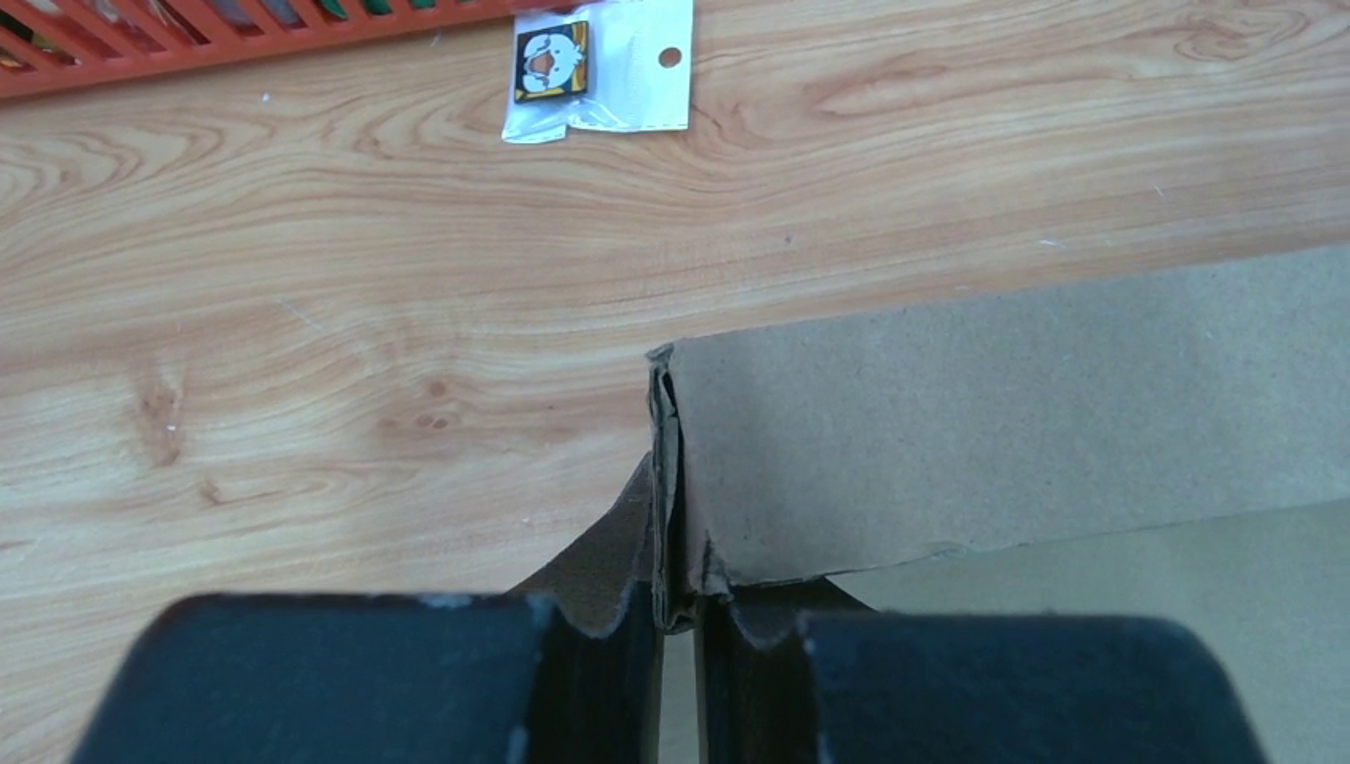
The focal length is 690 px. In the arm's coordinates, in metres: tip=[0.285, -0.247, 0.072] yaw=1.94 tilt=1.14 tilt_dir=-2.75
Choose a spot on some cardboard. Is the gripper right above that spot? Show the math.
Cardboard: at (1104, 406)
Spot straight below the gripper: (680, 469)
Error right in the picture ≈ 0.051 m
Error up in the picture ≈ -0.002 m
Picture right, in the arm's axes = (cos(yaw), sin(yaw)) = (cos(1.94), sin(1.94)) = (-0.361, 0.933)
Picture up, in the arm's axes = (-sin(yaw), cos(yaw)) = (-0.933, -0.361)
Move = error right · picture right + error up · picture up = 0.051 · (-0.361, 0.933) + (-0.002) · (-0.933, -0.361) = (-0.017, 0.048) m
New position = tip + move = (0.285, -0.247) + (-0.017, 0.048) = (0.268, -0.199) m
Distance to move = √((-0.017)² + 0.048²) = 0.051 m
Lined up (within 0.02 m)? 0.051 ≥ 0.02, so no
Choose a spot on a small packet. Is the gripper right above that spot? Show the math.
Small packet: at (602, 67)
Spot straight below the gripper: (680, 469)
Error right in the picture ≈ -0.030 m
Error up in the picture ≈ 0.144 m
Picture right, in the arm's axes = (cos(yaw), sin(yaw)) = (cos(1.94), sin(1.94)) = (-0.361, 0.933)
Picture up, in the arm's axes = (-sin(yaw), cos(yaw)) = (-0.933, -0.361)
Move = error right · picture right + error up · picture up = -0.030 · (-0.361, 0.933) + 0.144 · (-0.933, -0.361) = (-0.124, -0.080) m
New position = tip + move = (0.285, -0.247) + (-0.124, -0.080) = (0.161, -0.327) m
Distance to move = √((-0.124)² + (-0.080)²) = 0.148 m
Lined up (within 0.02 m)? 0.148 ≥ 0.02, so no
